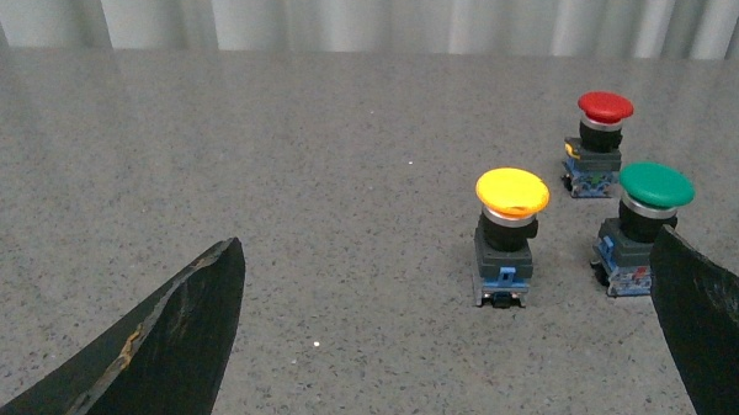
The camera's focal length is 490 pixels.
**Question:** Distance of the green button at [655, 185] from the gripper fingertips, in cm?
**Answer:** Around 21.1 cm to the green button at [655, 185].

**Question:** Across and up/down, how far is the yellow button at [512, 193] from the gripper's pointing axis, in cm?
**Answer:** It's 5.3 cm to the right and 8.0 cm down in the gripper's frame.

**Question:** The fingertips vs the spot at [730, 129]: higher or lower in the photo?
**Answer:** The fingertips are lower in the photo.

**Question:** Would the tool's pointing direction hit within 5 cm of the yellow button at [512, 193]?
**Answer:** No.

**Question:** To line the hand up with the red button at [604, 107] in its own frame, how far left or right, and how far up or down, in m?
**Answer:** To center the red button at [604, 107] on the tool axis, the gripper moves 0.141 m to the right and 0.081 m down.

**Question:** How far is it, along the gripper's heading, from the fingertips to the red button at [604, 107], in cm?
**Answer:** About 23.8 cm, forward only.

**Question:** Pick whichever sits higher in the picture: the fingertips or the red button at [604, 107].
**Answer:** The red button at [604, 107] is higher in the picture.

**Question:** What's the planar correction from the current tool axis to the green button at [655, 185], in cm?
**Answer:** To line the gripper up with the green button at [655, 185] in its own frame, it should move 13.4 cm to the right and 8.2 cm down.

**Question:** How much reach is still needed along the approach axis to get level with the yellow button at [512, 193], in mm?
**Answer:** Close to 132 mm.

